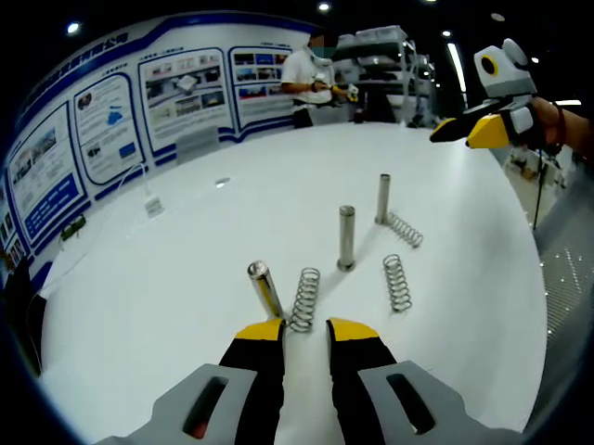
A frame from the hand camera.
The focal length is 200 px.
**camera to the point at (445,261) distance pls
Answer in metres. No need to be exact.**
Looks like 0.15 m.

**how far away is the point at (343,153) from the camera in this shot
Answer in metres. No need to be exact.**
0.51 m, roughly.

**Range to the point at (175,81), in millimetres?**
1247 mm from the camera.

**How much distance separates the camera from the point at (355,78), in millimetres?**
Maybe 1976 mm.

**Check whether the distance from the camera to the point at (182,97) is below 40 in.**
No

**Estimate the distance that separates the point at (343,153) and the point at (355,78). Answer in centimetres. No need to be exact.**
About 236 cm apart.

